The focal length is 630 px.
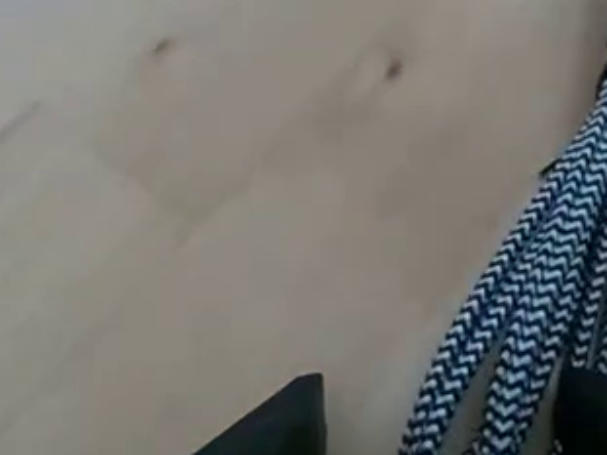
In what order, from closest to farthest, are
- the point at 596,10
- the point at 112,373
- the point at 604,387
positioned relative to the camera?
the point at 604,387 < the point at 112,373 < the point at 596,10

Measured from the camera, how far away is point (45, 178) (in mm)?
129

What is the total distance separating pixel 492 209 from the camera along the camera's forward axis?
119 millimetres

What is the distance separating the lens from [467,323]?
104 millimetres

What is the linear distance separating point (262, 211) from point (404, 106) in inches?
1.42

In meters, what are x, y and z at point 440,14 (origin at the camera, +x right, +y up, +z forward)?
(0.030, 0.045, 0.137)

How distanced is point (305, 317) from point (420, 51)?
0.061 metres

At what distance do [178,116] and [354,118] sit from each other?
0.035 meters

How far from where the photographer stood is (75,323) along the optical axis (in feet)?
0.385

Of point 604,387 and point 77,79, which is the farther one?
point 77,79

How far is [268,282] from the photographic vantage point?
0.117 m

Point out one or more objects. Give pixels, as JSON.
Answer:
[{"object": "braided cable", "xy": [570, 295]}]

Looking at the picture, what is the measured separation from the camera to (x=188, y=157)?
0.421 feet

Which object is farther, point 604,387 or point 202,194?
point 202,194

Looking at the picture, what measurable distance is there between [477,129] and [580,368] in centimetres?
5.1

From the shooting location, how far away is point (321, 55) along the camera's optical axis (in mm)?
135

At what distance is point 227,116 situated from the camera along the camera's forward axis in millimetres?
131

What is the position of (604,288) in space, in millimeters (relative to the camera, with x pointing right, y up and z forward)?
(53, -11, 106)
